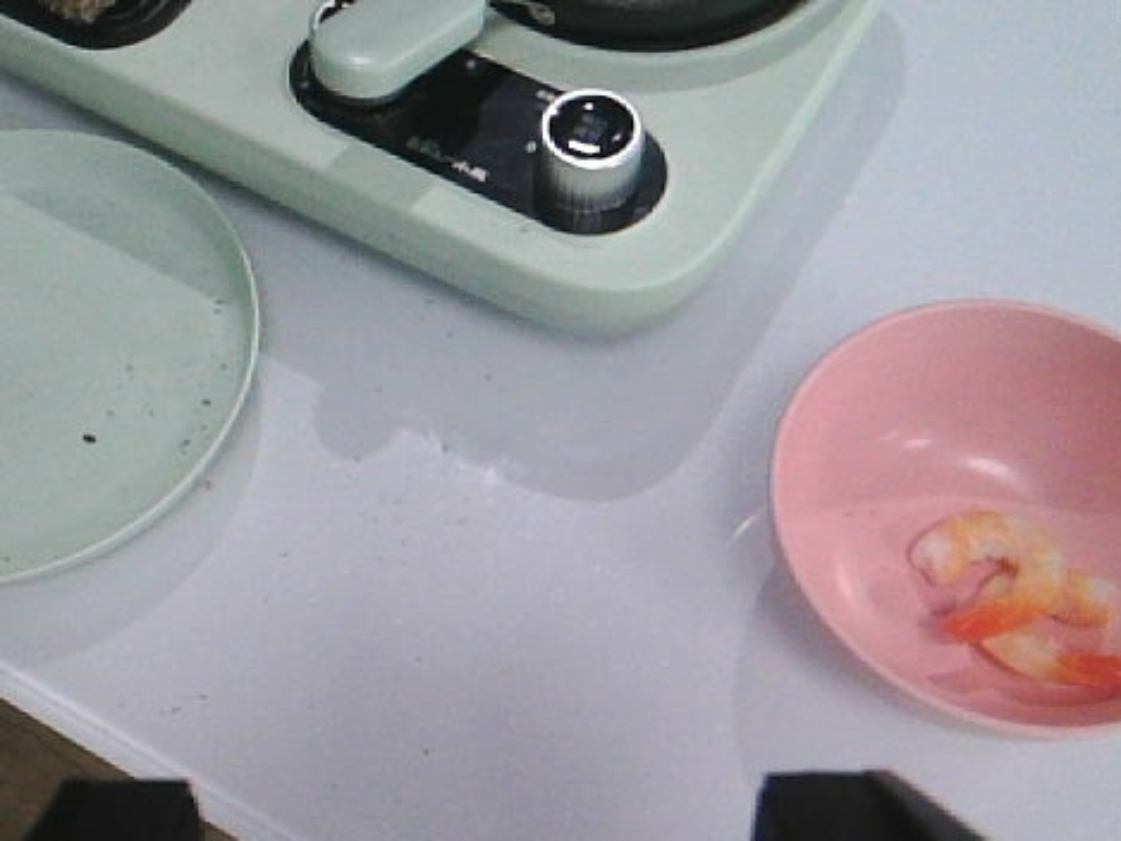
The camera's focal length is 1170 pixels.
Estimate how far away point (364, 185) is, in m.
0.38
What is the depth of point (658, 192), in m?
0.37
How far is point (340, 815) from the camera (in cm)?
35.7
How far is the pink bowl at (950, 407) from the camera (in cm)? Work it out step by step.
Physical size ~ 12.6 cm
Edges: (997, 302), (997, 725)
Size in pixels = 725 - 302 = 423 px
Depth = focal length * physical size / size in pixels = 1170 * 12.6 / 423 = 34.9 cm
